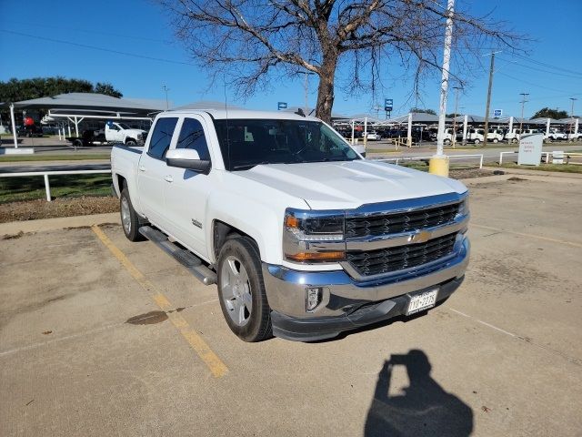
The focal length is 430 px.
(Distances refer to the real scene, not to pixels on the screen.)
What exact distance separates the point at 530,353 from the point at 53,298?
4.54 m

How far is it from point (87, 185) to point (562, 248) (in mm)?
11583

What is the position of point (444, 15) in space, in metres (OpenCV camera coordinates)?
(2.97, -3.92, 8.28)

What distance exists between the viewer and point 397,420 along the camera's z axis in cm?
269

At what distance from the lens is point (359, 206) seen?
2904mm

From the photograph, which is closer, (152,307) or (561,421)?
(561,421)

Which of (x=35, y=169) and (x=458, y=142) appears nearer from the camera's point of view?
(x=35, y=169)

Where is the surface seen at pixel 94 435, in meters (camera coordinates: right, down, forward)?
(-1.17, 1.28, 2.53)

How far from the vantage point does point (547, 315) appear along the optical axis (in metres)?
4.10

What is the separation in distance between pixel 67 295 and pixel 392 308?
11.3 feet

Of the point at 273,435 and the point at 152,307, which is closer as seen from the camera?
the point at 273,435

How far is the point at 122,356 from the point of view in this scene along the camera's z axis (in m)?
3.38

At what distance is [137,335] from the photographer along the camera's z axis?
3.71m

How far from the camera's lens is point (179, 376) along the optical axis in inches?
123

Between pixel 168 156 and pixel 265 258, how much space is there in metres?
1.52

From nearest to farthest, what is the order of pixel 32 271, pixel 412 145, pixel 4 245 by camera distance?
1. pixel 32 271
2. pixel 4 245
3. pixel 412 145

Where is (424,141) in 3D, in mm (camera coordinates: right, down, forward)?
(19547, -11274, 62688)

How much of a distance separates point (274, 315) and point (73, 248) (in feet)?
14.6

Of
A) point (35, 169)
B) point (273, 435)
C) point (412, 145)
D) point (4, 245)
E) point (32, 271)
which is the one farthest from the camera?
point (412, 145)

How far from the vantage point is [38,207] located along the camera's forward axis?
868cm

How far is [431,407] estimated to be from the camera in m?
2.80

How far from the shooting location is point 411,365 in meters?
3.26

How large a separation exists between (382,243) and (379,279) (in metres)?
0.27
